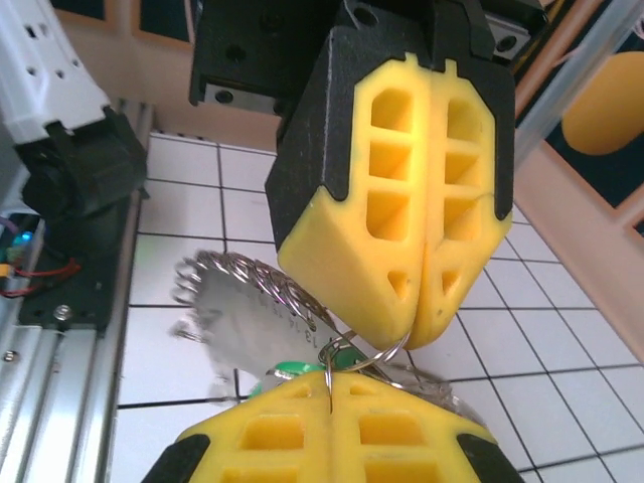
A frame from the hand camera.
farthest of the surface at [42, 242] and the surface at [397, 83]	The surface at [42, 242]
distance from camera to the surface at [296, 45]	107 mm
the surface at [90, 469] depth from viewpoint	284 mm
true distance the surface at [42, 242] to the surface at [90, 469]	222 mm
range to the surface at [440, 96]	91 mm
line length the surface at [439, 71] to the surface at [397, 83]	12 mm
range the surface at [296, 45] to the surface at [440, 96]	42 mm
